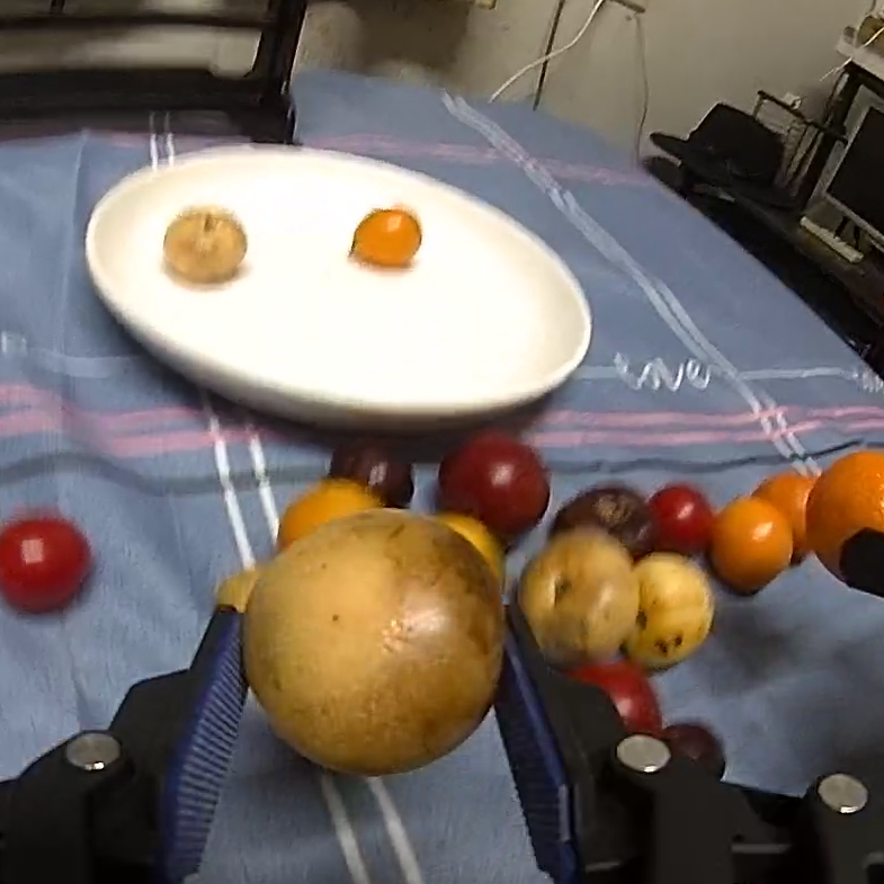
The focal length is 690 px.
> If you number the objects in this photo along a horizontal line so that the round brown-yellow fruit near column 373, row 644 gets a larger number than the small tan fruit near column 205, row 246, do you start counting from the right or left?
left
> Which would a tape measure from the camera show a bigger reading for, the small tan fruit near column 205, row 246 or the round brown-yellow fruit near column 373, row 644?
the small tan fruit
